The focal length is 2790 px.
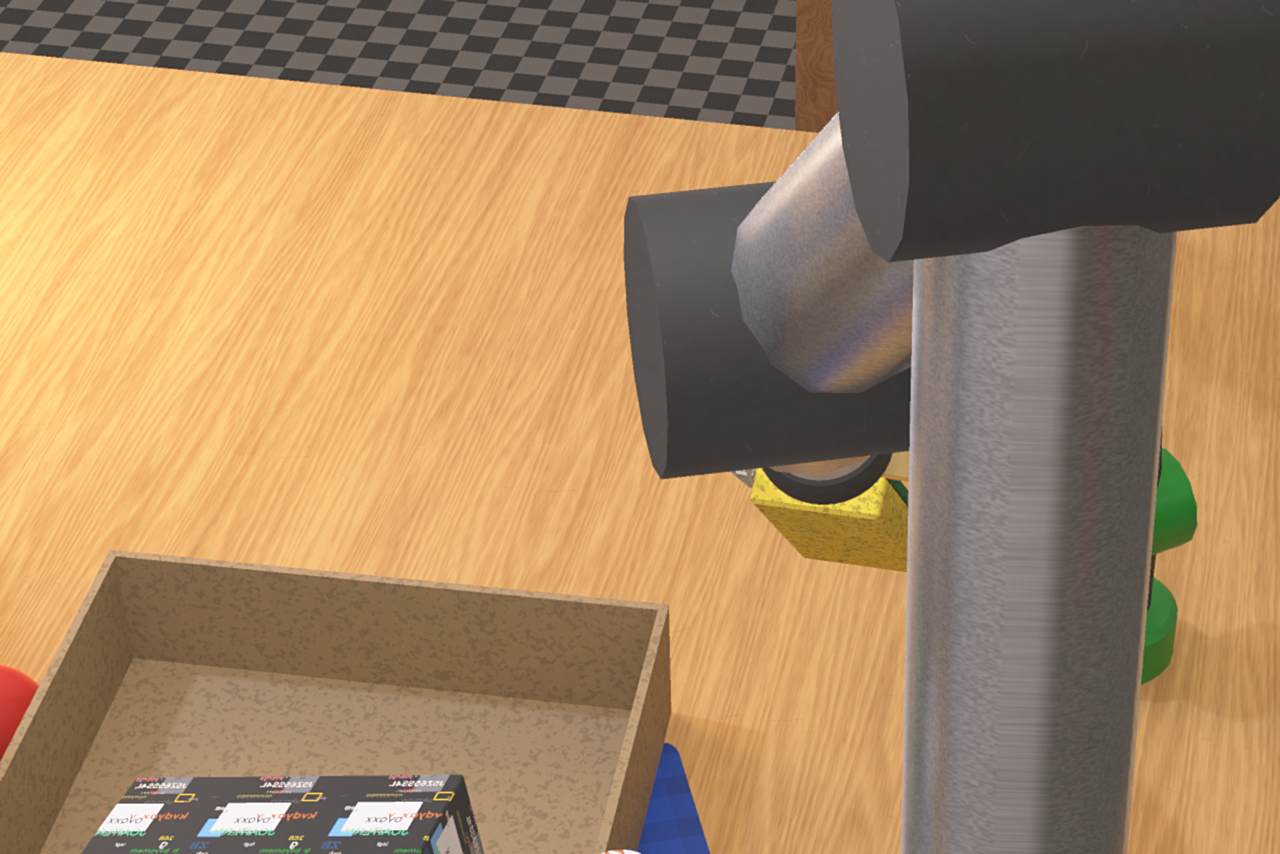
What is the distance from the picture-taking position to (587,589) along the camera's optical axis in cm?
155.3

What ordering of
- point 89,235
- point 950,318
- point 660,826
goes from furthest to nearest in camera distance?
point 89,235
point 660,826
point 950,318

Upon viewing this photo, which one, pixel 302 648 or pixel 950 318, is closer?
pixel 950 318

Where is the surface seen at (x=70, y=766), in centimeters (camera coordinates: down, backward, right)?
(17.4, -142.9, -29.2)

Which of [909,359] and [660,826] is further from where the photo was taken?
[660,826]

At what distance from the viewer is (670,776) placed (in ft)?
4.702

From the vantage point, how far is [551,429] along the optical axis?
1.672 metres

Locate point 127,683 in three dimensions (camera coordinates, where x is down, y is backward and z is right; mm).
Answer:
(138, -1496, -275)

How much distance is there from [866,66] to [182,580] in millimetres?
718

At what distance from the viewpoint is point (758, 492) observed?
1.296 m

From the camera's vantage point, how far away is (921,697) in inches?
38.25

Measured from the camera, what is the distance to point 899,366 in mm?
1005

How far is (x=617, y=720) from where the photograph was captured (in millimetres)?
1464

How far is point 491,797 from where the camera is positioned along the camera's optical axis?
1420mm

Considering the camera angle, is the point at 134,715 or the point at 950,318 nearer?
the point at 950,318

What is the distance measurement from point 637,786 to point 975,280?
1.857 ft

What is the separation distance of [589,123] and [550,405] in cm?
33.1

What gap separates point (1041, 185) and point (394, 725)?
28.61 inches

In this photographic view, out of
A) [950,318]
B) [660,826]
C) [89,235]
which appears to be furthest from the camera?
[89,235]

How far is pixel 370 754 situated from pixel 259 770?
0.058 m

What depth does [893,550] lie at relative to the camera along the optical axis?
1325mm

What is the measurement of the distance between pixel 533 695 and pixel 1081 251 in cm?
68.6

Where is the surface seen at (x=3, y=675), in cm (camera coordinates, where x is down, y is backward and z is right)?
(12.6, -141.2, -32.3)
